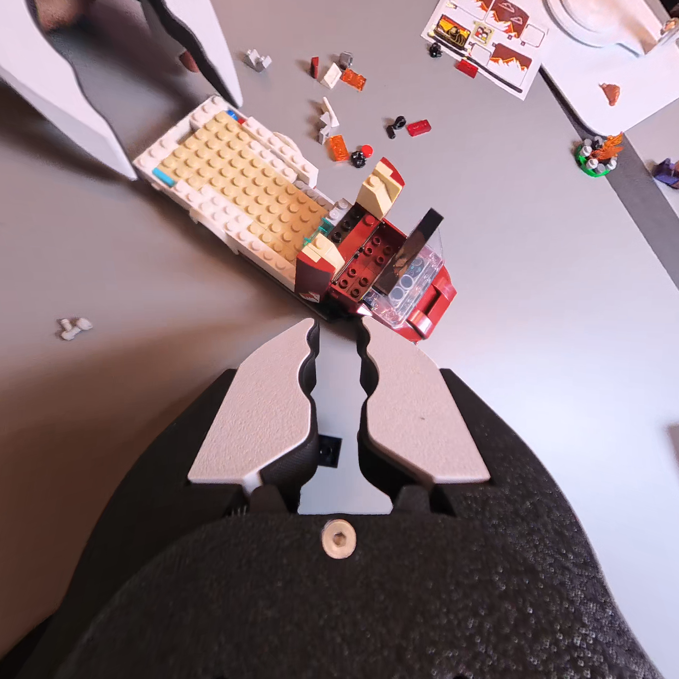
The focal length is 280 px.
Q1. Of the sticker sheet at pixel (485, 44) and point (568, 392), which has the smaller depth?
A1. Point (568, 392), by the look of it.

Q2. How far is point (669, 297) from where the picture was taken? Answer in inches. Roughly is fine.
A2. About 9 inches.

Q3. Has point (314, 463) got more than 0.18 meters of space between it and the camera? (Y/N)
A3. N

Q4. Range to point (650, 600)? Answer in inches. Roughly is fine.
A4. Around 7 inches.

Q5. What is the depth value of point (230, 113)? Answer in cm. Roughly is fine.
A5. Depth: 17 centimeters.

